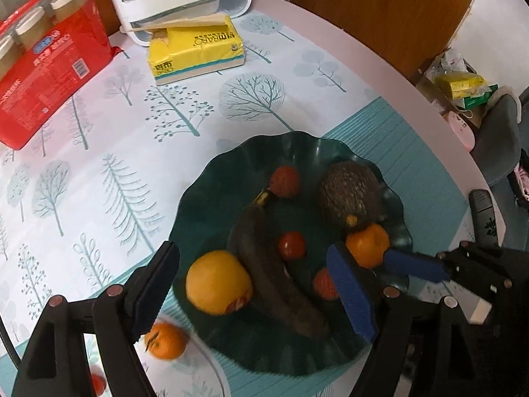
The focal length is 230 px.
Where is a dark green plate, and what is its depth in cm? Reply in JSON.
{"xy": [256, 341], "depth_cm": 16.9}
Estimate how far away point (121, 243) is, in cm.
21.2
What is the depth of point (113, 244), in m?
0.211
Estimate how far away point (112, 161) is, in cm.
24.7
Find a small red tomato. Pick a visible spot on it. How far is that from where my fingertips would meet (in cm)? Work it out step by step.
Where the fingertips would meet: pixel (250, 244), depth ≈ 13.1 cm
Small red tomato: pixel (292, 244), depth ≈ 18.4 cm
Forward = object depth - fingertip depth = 18.4 - 13.1 = 5.3 cm
Right of the fingertips ≈ 3.5 cm
Down from the fingertips ≈ 1.5 cm
Total distance = √(forward² + right² + down²) = √(5.3² + 3.5² + 1.5²) = 6.5 cm
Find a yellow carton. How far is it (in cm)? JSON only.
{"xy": [185, 49], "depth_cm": 25.3}
